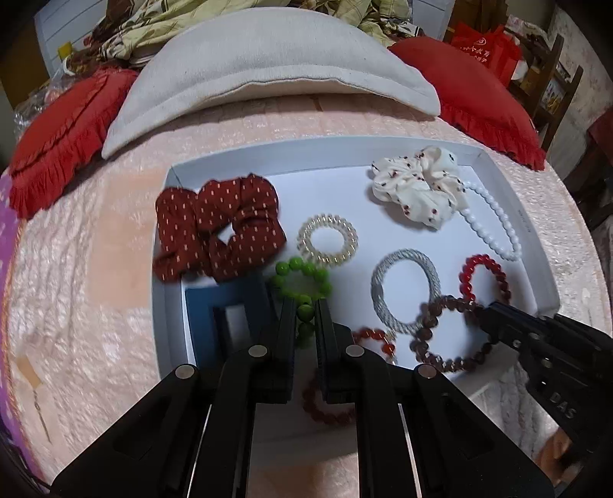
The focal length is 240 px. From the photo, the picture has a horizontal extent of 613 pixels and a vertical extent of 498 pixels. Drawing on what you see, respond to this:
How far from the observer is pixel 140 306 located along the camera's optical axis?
141 mm

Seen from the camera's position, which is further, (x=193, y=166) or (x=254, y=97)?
(x=254, y=97)

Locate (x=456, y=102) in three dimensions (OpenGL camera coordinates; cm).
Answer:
(24.5, 23.9, -26.3)

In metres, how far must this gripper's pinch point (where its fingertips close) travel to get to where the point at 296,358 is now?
0.03

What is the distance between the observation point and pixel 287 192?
18.8cm

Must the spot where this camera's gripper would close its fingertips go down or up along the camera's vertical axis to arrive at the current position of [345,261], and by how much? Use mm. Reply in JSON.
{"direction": "up", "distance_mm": 27}

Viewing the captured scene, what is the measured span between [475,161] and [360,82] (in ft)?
0.56

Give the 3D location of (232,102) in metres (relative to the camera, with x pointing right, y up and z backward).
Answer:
(-0.089, 0.188, -0.246)

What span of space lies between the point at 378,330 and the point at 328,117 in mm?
230

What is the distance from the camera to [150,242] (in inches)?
6.40

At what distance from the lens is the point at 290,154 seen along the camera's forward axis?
18.2 centimetres

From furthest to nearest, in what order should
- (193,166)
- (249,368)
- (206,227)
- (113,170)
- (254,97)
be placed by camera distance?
(254,97) > (113,170) > (193,166) > (206,227) > (249,368)

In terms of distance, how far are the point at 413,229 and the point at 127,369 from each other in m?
0.25

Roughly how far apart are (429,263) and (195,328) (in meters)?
0.17

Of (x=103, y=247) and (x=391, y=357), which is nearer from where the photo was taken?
(x=391, y=357)

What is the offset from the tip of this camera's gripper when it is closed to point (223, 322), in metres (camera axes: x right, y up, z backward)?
(-0.051, -0.011, -0.012)

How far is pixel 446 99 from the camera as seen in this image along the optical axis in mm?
267

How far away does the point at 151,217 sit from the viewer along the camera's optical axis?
0.17m

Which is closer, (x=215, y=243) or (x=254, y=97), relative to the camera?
(x=215, y=243)

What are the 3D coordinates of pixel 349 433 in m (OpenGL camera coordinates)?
(0.029, -0.115, -0.115)

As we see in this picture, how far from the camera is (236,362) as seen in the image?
6.7 cm

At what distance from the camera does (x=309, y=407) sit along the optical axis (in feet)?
0.39

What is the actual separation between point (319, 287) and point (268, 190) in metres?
0.07

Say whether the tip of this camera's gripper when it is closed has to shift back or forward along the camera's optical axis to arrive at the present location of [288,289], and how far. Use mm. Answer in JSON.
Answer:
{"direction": "forward", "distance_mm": 23}

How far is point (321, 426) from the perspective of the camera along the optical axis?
0.382 ft

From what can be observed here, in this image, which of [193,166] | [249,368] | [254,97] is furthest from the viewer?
[254,97]

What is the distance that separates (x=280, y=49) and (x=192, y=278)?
23.6 cm
